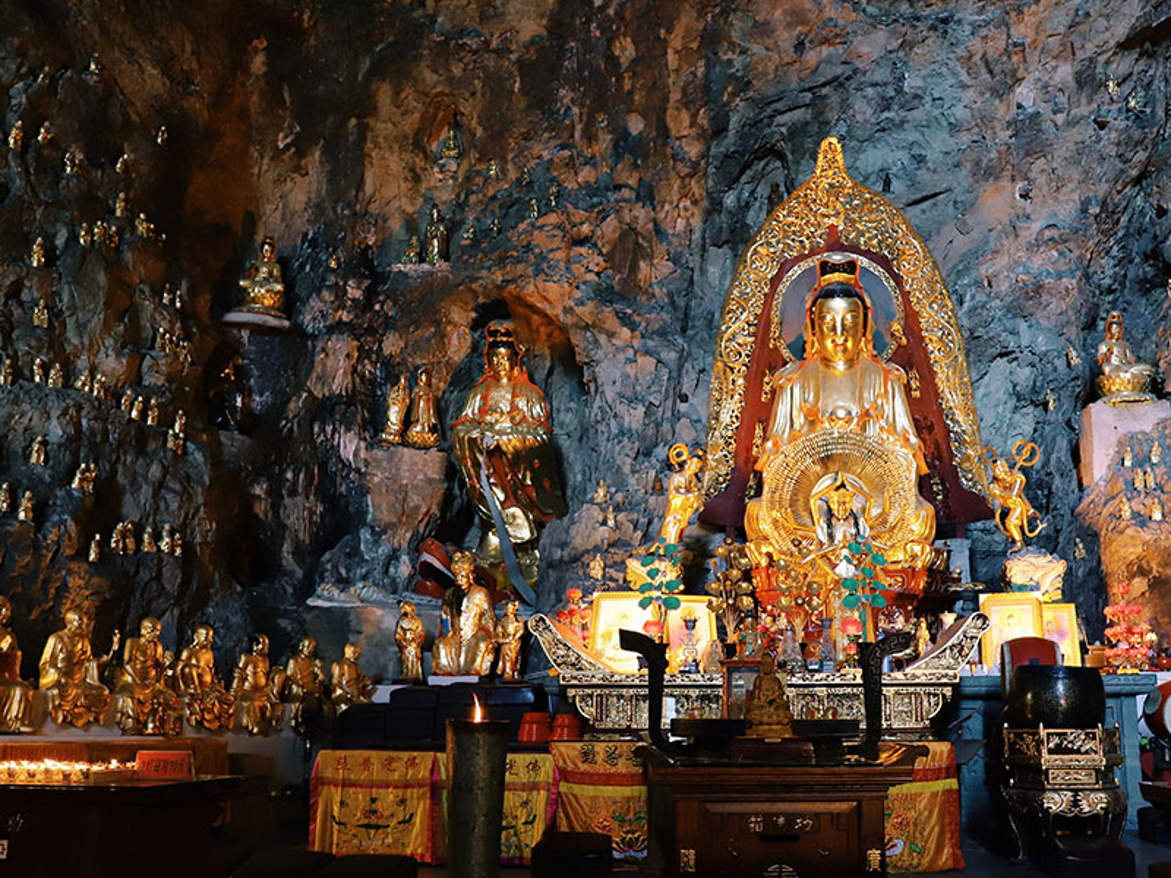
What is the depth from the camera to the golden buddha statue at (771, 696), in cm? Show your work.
Opposite edges: (764, 653), (769, 738)
True span parallel to the image plane ≈ 33.1 cm
Span in the image = √((769 - 764)² + (738 - 653)²) = 85 px
Focal length ≈ 1200 px
Distance from the camera = focal length · true span / span in the image = 1200 · 33.1 / 85 = 467.3 cm
